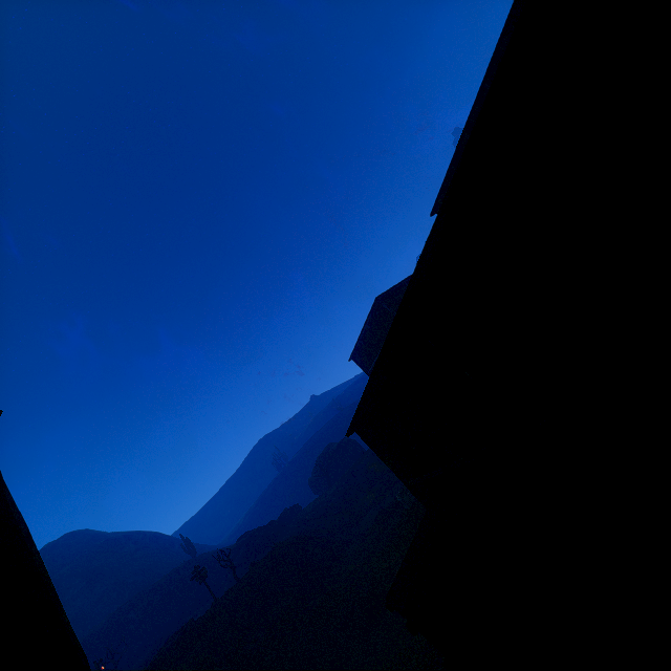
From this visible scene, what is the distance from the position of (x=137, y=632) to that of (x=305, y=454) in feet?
142

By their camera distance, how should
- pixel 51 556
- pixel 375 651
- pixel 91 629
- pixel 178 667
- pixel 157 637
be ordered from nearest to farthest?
pixel 375 651 → pixel 178 667 → pixel 157 637 → pixel 91 629 → pixel 51 556

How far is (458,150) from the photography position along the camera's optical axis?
11.4 metres

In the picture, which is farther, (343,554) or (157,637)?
(157,637)

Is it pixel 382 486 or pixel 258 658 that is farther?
pixel 382 486

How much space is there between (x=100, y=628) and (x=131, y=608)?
3.73 metres

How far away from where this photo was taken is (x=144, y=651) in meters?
37.6

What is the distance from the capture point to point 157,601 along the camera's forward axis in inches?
1646

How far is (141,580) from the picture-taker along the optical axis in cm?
5097

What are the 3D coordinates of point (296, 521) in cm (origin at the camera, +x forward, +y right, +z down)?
(4259, -499, 2363)

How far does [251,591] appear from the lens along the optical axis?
24.7m

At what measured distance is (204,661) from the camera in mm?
18453

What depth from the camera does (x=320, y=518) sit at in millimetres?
40469

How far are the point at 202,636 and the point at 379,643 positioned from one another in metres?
12.9

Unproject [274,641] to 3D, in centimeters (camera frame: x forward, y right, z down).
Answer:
(1953, -357, 1779)

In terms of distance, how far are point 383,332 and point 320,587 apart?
735 inches

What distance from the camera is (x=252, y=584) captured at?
1013 inches

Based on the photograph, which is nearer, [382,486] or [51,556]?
[382,486]

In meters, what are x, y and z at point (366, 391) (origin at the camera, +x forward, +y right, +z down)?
(6.73, 0.62, 1.13)

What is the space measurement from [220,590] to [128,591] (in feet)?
66.8

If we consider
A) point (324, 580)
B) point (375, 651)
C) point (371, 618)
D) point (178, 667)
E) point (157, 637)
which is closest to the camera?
point (375, 651)

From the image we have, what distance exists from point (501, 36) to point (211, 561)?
60.8m

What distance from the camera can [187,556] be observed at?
63.3 m
